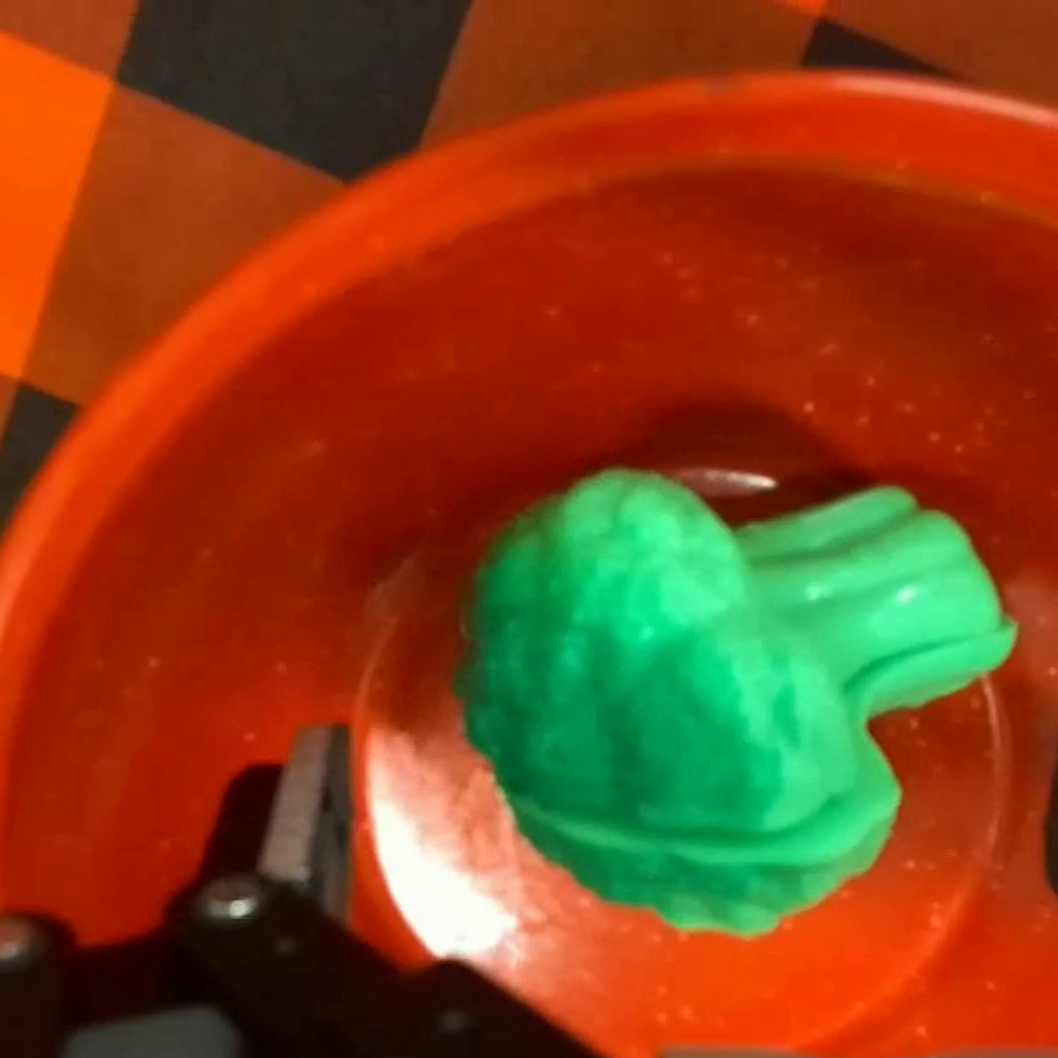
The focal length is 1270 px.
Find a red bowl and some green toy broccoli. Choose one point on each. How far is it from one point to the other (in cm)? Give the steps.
Red bowl: pixel (789, 289), depth ≈ 13.4 cm
Green toy broccoli: pixel (697, 648), depth ≈ 12.4 cm
Difference across the image ≈ 3.9 cm
Depth difference = 13.4 − 12.4 = 1.0 cm
Straight-line distance = √(difference across the image² + depth difference²) = √(3.9² + 1.0²) = 4.0 cm
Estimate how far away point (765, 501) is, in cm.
16.4
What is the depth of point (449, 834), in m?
0.179
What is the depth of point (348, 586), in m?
0.166
